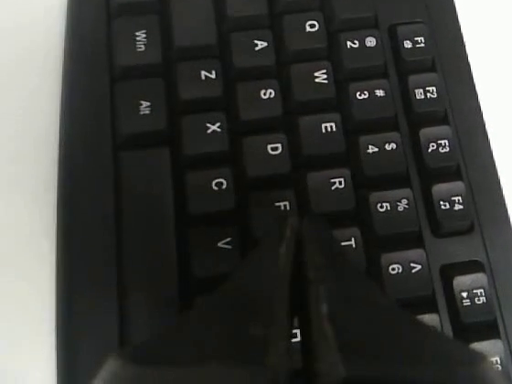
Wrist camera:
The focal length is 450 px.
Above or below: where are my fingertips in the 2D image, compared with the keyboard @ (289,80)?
below
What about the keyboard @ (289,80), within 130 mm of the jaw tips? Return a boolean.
true
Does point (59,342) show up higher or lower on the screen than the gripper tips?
lower
